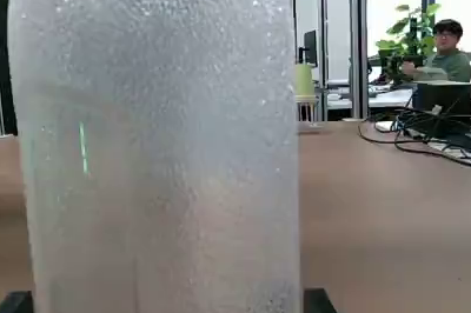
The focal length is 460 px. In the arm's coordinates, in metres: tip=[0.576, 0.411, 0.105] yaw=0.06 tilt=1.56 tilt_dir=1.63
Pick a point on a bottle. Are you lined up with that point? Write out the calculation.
Bottle: at (160, 144)
Spot straight below the gripper: below the picture
Offset right in the picture ≈ 0.001 m
Offset up in the picture ≈ -0.031 m, ignoring height (the point only appears above the landing spot because of the viewpoint)
Picture right, in the arm's axes = (cos(yaw), sin(yaw)) = (cos(0.06), sin(0.06)) = (0.998, 0.060)
Picture up, in the arm's axes = (-sin(yaw), cos(yaw)) = (-0.060, 0.998)
Move = offset right * picture right + offset up * picture up = 0.001 * (0.998, 0.060) + (-0.031) * (-0.060, 0.998) = (0.003, -0.031) m
Goal = tip + move = (0.576, 0.411) + (0.003, -0.031) = (0.579, 0.380) m
Distance to move = sqrt(0.003^2 + (-0.031)^2) = 0.031 m
Lined up (within 0.02 m)? 0.031 >= 0.02, so no
